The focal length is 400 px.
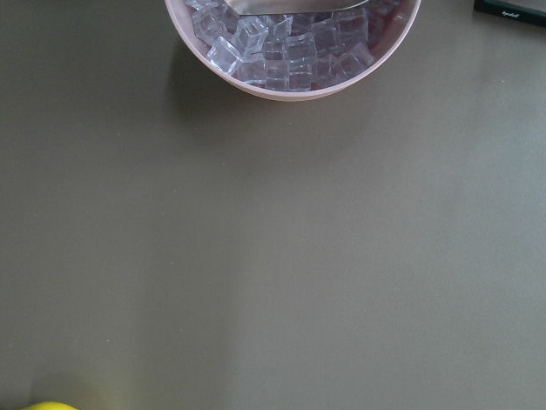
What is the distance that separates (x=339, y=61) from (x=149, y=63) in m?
0.191

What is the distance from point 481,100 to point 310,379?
321 millimetres

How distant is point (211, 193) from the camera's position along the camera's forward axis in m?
0.396

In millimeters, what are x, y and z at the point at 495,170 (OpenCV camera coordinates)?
(219, -34, 395)

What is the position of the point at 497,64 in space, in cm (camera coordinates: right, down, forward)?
(22.5, -14.0, 40.0)

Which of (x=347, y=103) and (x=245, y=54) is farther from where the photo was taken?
(x=347, y=103)

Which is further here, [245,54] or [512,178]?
[512,178]

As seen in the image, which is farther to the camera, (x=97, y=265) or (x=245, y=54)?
(x=97, y=265)

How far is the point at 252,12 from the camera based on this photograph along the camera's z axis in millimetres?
337

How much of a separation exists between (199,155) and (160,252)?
0.102 metres

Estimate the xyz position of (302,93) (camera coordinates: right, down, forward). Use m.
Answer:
(0.023, -0.086, 0.309)

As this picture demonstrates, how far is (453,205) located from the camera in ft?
1.292

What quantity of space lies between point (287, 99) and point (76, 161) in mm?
224

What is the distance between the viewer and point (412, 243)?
1.287ft

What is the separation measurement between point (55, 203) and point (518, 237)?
0.455m

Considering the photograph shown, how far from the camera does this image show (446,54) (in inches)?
15.80

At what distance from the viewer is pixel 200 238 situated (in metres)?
0.394

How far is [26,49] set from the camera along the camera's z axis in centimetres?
40.5

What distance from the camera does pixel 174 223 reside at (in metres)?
0.395

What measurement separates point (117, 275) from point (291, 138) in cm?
21.7

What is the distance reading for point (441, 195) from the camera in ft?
1.294
